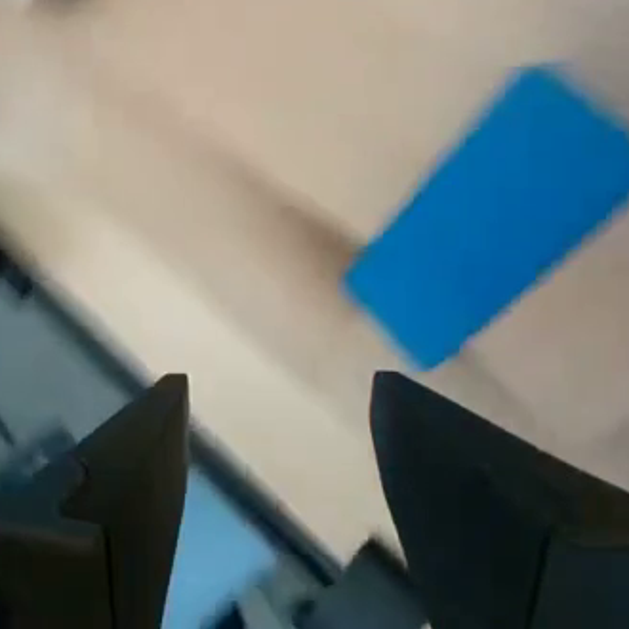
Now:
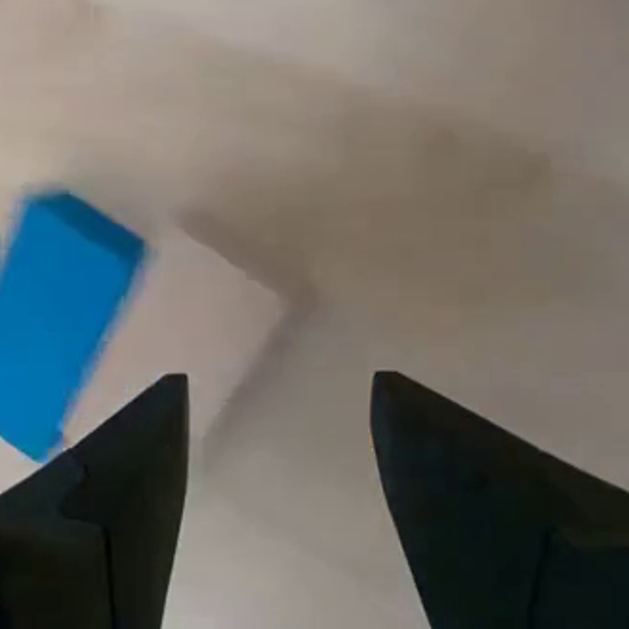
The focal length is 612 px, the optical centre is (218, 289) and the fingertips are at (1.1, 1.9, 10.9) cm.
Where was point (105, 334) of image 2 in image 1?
[578, 245]
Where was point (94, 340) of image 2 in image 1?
[559, 250]
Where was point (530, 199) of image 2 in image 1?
out of view
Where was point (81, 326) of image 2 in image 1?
[543, 235]
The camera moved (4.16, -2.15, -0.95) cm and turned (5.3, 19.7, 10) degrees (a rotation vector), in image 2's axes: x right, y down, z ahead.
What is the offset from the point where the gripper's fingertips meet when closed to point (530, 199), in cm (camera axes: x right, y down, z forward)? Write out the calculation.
In image 1: out of view, so can't triangulate
Depth by eye: about 11.1 cm
Right of the camera = (x - centre x) * depth / focal length = (530 - 218) * 11.1 / 612 = 5.7 cm
Down from the camera = (y - centre y) * depth / focal length = (199 - 289) * 11.1 / 612 = -1.6 cm
Offset = (right, down, depth) - fingertips = (5.7, -1.6, 11.1) - (1.1, 1.9, 10.9) = (4.6, -3.5, 0.2) cm
Would closing now pinch that exact spot? no
